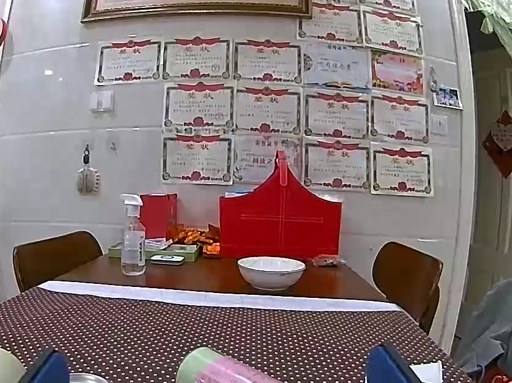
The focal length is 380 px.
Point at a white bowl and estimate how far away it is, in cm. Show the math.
Location: (271, 272)
Opposite edges: (241, 274), (302, 274)
Size in pixels = 302 - 241 = 61 px
True size ~ 14.9 cm
Distance from the camera = focal length * true size / size in pixels = 380 * 14.9 / 61 = 92.8 cm
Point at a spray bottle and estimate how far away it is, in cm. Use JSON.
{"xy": [134, 245], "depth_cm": 101.7}
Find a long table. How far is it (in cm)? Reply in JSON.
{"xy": [192, 281], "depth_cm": 96.3}
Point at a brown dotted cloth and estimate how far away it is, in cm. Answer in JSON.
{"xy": [167, 336], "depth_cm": 61.3}
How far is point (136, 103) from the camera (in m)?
1.44
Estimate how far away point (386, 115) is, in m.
1.36
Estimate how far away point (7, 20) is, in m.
1.40
